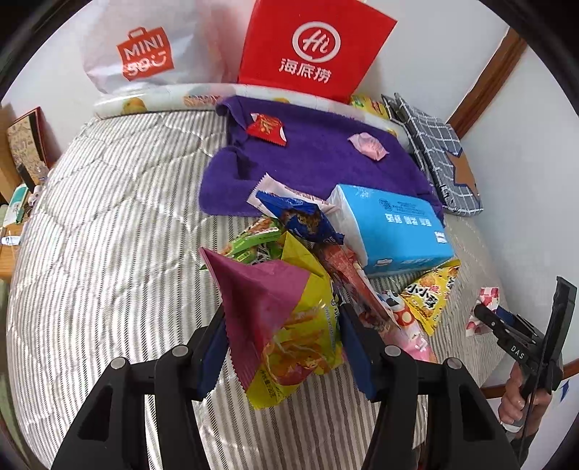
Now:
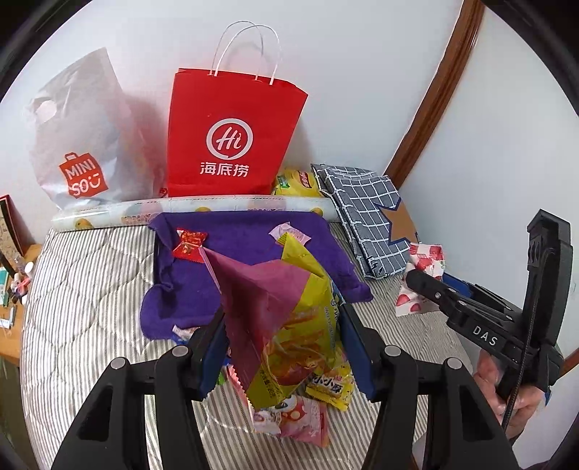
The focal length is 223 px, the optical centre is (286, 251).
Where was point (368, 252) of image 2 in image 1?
[441, 180]
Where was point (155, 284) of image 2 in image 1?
[228, 149]
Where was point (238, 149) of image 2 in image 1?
[324, 53]
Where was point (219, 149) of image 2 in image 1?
[304, 49]
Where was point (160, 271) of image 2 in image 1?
[232, 143]
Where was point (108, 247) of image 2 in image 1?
[161, 126]
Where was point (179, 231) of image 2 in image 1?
[254, 115]
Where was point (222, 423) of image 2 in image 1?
hidden
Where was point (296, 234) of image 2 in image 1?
[376, 144]
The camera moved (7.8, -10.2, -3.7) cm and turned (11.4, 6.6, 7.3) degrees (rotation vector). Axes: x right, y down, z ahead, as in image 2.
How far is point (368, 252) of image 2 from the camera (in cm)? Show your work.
Same point in image 1: (441, 180)
Lens distortion: too large to triangulate
Estimated depth ≈ 43.2 cm
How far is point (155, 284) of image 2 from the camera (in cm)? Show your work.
Same point in image 1: (228, 149)
Lens distortion: too large to triangulate
Estimated depth ≈ 26.2 cm
